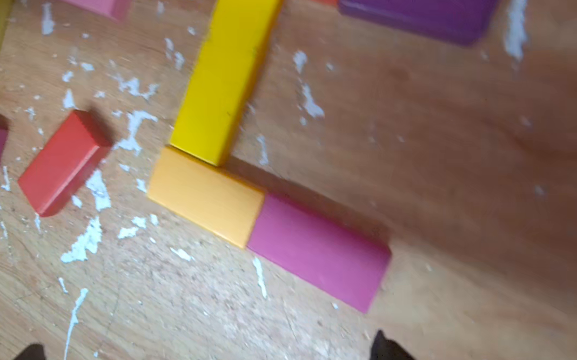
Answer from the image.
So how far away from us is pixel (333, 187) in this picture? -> 7.5 in
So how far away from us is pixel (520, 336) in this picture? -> 7.3 in
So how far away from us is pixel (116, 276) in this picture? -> 8.2 in
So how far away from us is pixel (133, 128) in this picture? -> 8.0 in
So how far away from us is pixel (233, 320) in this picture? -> 7.9 in
